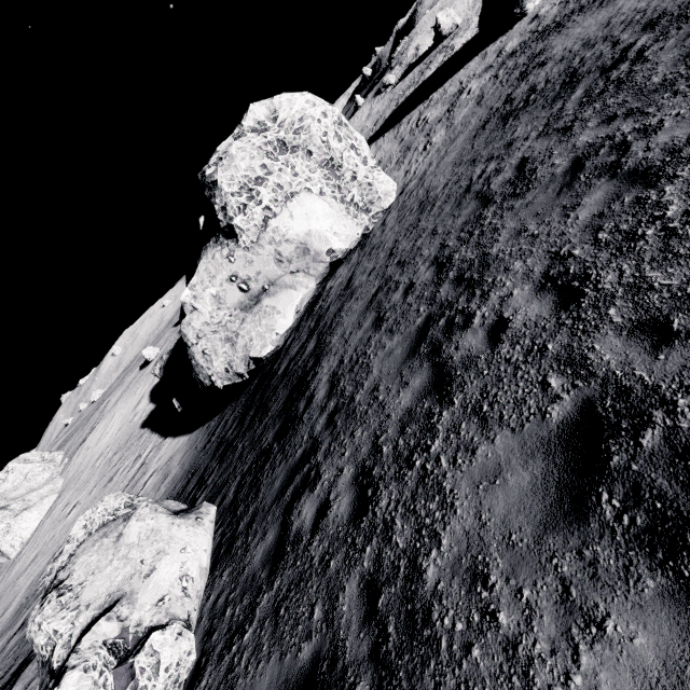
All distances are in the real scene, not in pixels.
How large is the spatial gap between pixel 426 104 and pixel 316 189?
55.1 ft

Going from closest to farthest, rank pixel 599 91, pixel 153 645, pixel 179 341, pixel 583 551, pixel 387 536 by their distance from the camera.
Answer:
pixel 583 551
pixel 387 536
pixel 153 645
pixel 599 91
pixel 179 341

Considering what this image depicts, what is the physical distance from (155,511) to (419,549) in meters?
7.18

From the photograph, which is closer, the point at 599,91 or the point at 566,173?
the point at 566,173

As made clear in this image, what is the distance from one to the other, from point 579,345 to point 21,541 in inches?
2129

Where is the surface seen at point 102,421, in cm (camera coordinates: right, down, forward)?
(-3188, 1001, 4544)

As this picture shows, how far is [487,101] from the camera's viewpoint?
50.0 feet

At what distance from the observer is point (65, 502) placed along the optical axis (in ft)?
117

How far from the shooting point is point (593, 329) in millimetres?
3967

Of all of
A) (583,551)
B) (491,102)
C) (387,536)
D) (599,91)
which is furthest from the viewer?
(491,102)

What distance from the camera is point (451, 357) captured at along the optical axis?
18.9 feet

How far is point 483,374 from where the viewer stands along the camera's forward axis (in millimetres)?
4891

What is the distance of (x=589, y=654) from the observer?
7.59 ft

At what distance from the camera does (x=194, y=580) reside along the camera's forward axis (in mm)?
6832

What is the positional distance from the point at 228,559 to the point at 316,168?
14124 mm

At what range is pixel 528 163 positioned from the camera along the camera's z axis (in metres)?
8.31

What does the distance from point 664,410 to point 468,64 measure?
92.9 ft

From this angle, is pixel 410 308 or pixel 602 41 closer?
pixel 410 308

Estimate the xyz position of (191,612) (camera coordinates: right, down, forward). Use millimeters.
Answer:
(-2835, 4945, 6367)

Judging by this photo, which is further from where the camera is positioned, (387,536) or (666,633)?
(387,536)

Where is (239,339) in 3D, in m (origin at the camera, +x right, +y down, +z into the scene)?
(-4.95, -0.28, 16.25)

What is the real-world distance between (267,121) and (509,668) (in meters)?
17.0

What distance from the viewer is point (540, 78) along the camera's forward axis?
11906 millimetres
